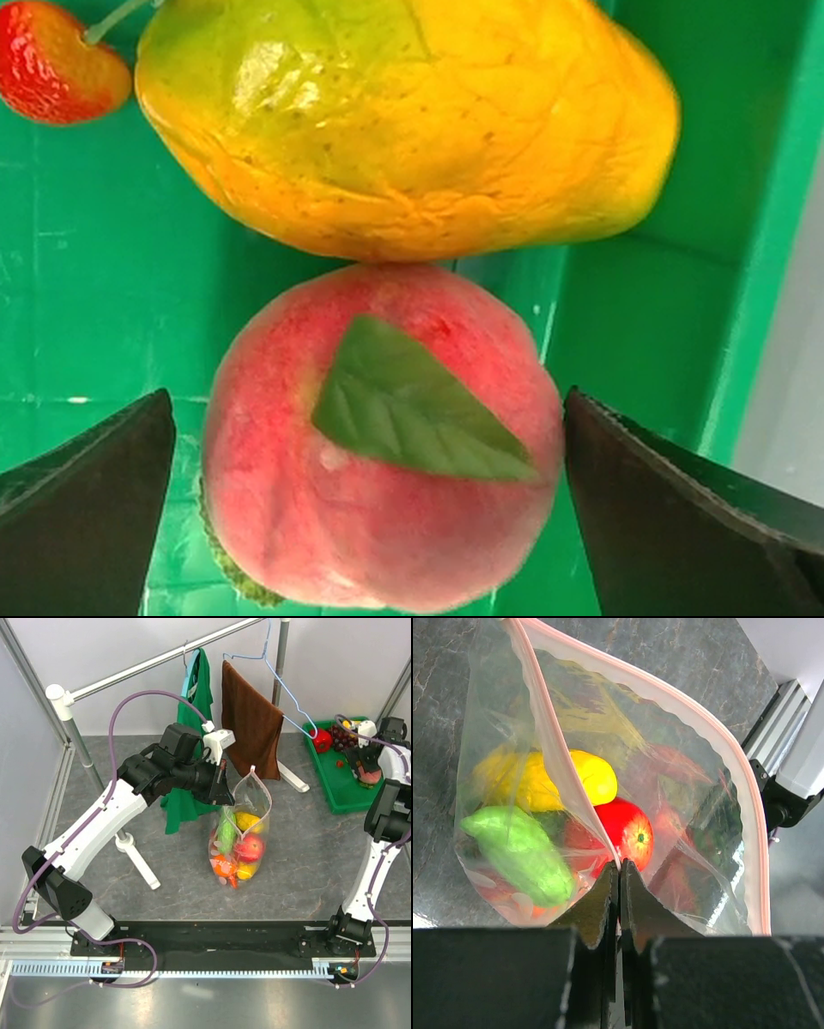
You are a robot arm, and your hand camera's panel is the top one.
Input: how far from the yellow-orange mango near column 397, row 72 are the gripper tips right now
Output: 7.2 cm
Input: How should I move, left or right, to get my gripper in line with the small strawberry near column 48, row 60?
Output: Left
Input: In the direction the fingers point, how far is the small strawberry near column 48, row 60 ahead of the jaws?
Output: 4.1 cm
